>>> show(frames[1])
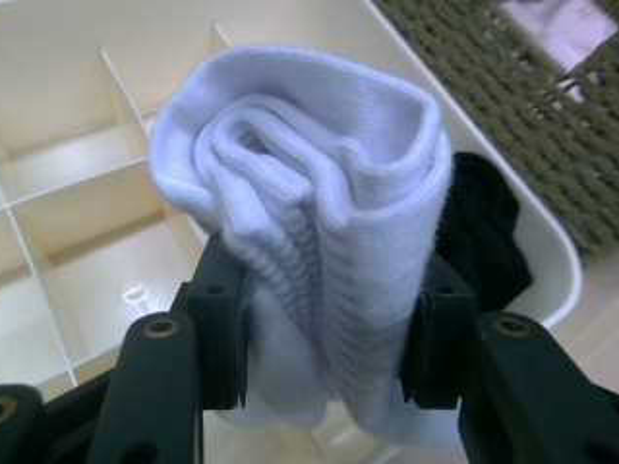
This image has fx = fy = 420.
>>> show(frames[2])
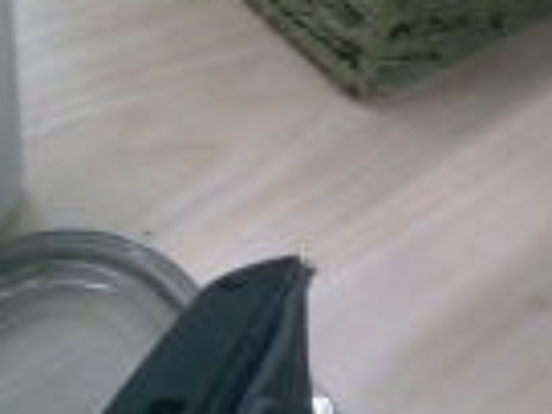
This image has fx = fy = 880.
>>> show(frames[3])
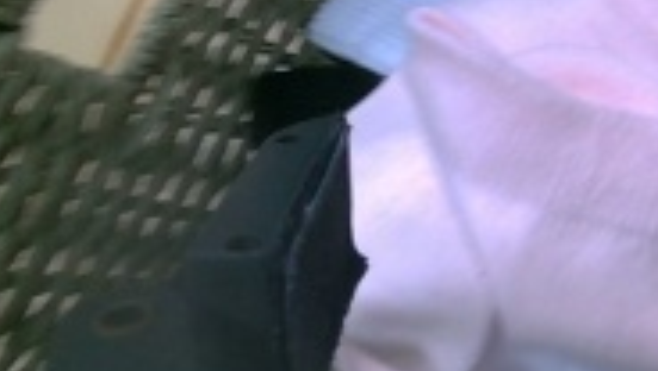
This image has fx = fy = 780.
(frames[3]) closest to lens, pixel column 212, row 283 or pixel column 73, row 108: pixel column 212, row 283
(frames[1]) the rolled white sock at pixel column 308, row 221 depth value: 0.080 m
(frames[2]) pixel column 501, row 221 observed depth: 0.235 m
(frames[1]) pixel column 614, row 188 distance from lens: 0.228 m
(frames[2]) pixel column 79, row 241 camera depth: 0.213 m
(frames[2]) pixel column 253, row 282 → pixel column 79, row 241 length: 0.123 m
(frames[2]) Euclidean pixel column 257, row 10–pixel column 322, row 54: 0.028 m
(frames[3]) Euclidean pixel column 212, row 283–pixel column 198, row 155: 0.158 m
